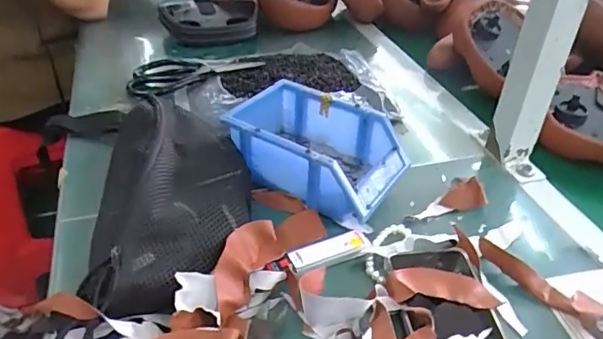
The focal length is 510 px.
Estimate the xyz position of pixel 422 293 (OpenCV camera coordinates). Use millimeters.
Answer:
(102, 105, 434)

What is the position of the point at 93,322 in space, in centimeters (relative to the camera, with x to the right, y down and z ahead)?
(-15.7, 11.6, 39.6)

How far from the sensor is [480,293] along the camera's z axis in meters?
0.44

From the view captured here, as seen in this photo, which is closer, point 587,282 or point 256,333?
point 256,333

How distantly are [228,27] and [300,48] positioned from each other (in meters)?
0.18

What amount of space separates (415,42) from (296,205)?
0.64m

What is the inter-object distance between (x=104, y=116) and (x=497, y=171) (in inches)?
19.71

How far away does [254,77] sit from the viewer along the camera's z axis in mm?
736

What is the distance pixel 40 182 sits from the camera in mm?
1523

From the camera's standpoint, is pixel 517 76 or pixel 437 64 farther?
pixel 437 64

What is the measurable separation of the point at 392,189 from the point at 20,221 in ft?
3.39

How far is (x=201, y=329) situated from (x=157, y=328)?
0.04m

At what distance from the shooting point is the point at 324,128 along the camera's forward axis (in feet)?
2.04

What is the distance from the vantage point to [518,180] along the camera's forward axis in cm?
62.0

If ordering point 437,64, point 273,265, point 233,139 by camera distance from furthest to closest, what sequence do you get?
point 437,64
point 233,139
point 273,265

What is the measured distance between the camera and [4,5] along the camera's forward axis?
89.8 centimetres

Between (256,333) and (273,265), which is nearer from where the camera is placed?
(256,333)

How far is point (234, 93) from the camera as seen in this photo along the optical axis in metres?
0.71

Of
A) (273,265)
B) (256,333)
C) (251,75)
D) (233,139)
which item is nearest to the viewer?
(256,333)

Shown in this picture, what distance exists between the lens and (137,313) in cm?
42.2

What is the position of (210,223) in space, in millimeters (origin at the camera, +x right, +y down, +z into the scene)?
(-82, 48, 466)

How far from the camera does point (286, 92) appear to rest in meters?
0.63

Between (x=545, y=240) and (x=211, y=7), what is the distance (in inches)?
29.04
